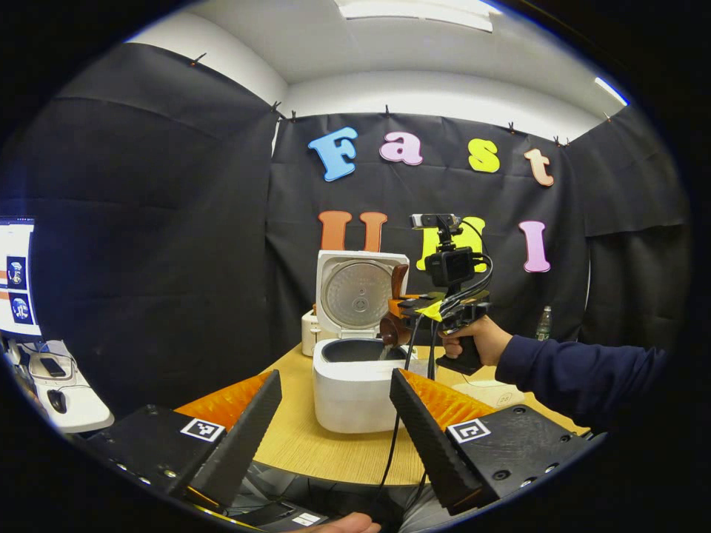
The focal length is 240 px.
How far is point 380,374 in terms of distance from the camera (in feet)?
1.127

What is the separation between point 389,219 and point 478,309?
2.868 ft

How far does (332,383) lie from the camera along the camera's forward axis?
0.332 metres

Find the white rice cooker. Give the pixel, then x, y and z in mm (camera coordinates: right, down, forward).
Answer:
(352,384), at (-4, 210, 328)

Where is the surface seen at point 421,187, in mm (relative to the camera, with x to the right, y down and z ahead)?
(324, -439, 1068)

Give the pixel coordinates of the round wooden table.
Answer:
[317, 447]

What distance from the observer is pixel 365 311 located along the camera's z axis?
583 mm

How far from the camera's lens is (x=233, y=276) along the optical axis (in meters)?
0.893

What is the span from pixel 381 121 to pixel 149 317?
148.4 cm

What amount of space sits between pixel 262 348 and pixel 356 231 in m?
0.796

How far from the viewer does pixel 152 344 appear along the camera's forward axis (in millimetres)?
530

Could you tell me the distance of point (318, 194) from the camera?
110.9cm

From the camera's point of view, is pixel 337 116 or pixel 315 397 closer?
pixel 315 397

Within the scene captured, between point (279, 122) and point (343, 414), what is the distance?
5.014 feet

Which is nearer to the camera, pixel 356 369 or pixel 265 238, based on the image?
pixel 356 369

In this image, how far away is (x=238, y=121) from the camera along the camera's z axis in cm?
78.8

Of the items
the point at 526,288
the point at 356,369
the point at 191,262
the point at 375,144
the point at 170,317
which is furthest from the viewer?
the point at 375,144

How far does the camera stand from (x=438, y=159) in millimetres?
1051

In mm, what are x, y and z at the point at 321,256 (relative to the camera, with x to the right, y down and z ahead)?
(-80, -26, 542)
